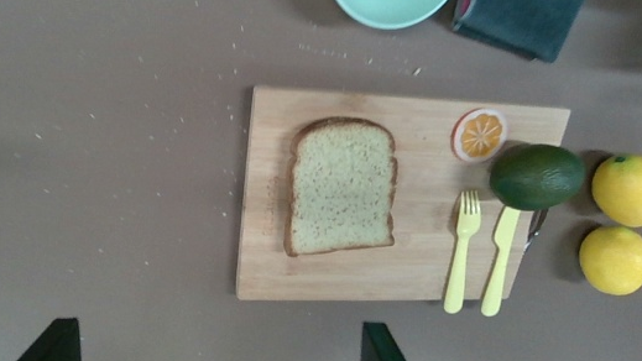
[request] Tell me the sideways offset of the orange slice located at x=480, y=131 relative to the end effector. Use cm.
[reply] 24.0 to the right
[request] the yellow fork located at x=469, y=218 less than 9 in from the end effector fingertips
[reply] No.
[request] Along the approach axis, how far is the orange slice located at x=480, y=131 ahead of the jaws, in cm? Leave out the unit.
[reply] 32.3
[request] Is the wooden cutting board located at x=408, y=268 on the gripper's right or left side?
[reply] right
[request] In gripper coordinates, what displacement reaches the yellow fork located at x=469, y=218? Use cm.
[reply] 24.2 to the right, then 4.4 down, then 34.2 forward
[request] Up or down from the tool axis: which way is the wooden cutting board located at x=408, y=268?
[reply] down
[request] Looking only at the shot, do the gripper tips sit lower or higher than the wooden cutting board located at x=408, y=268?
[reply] Lower.
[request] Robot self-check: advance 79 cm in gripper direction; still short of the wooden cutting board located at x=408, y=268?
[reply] No.
